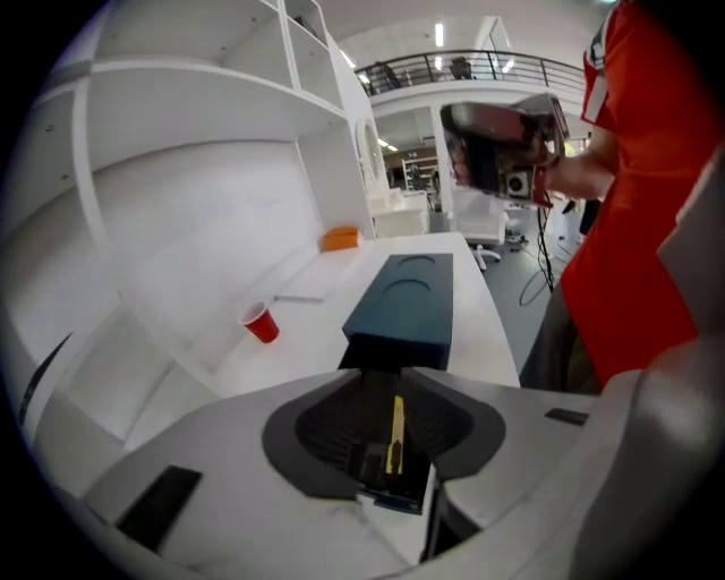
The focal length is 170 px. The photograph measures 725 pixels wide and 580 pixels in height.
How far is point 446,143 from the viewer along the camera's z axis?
14.4cm

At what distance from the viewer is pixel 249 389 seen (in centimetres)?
26.0

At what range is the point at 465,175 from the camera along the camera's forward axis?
154mm

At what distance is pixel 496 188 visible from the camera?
0.500 feet

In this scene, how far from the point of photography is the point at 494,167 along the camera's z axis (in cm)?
13.4
